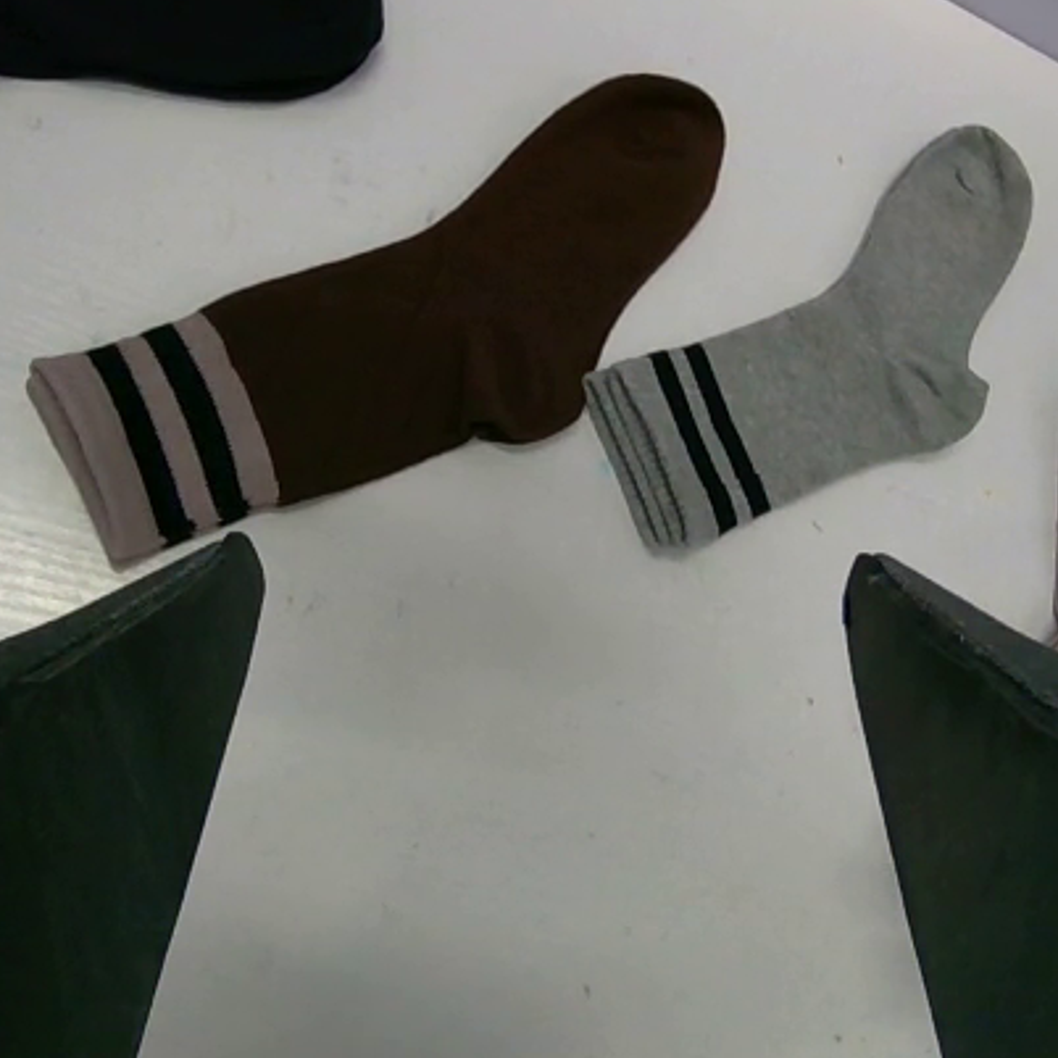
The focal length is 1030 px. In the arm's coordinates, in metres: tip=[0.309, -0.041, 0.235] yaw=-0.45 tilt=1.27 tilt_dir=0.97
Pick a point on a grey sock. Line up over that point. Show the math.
Grey sock: pixel (727, 427)
Going straight down, the gripper lands at: (279, 708)
Error right in the image: about 0.171 m
Error up in the image: about 0.125 m
Image right, in the arm's axes = (cos(yaw), sin(yaw)) = (cos(-0.45), sin(-0.45)) = (0.900, -0.435)
Image up, in the arm's axes = (-sin(yaw), cos(yaw)) = (0.435, 0.900)
Move = error right * image right + error up * image up = 0.171 * (0.900, -0.435) + 0.125 * (0.435, 0.900) = (0.208, 0.038) m
Goal = tip + move = (0.309, -0.041) + (0.208, 0.038) = (0.517, -0.003) m
Distance to move = sqrt(0.208^2 + 0.038^2) = 0.211 m
Already lined up (within 0.02 m)? 0.211 >= 0.02, so no
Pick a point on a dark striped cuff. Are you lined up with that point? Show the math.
Dark striped cuff: pixel (153, 427)
Going straight down, the gripper lands at: (279, 708)
Error right in the image: about -0.052 m
Error up in the image: about 0.086 m
Image right, in the arm's axes = (cos(yaw), sin(yaw)) = (cos(-0.45), sin(-0.45)) = (0.900, -0.435)
Image up, in the arm's axes = (-sin(yaw), cos(yaw)) = (0.435, 0.900)
Move = error right * image right + error up * image up = -0.052 * (0.900, -0.435) + 0.086 * (0.435, 0.900) = (-0.009, 0.100) m
Goal = tip + move = (0.309, -0.041) + (-0.009, 0.100) = (0.300, 0.059) m
Distance to move = sqrt((-0.009)^2 + 0.100^2) = 0.100 m
Lined up (within 0.02 m)? 0.100 >= 0.02, so no
